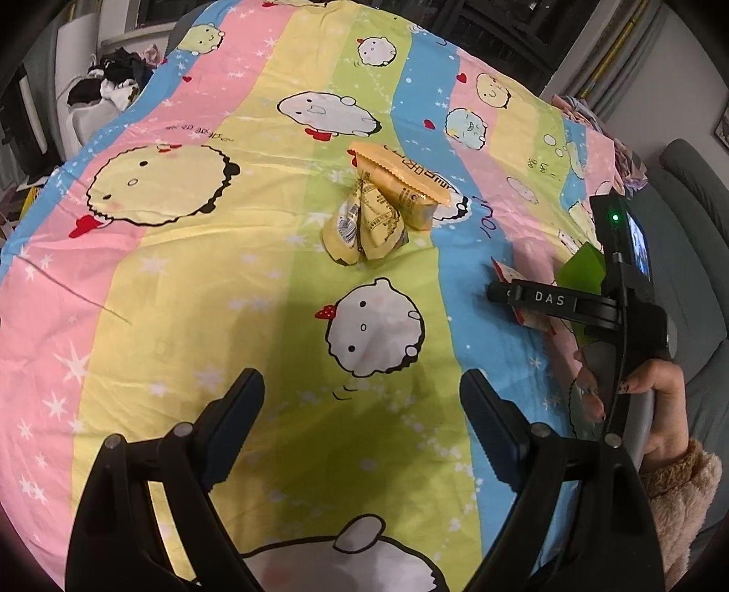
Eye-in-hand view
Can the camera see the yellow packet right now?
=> yes
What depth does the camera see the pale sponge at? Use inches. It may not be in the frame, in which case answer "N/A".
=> N/A
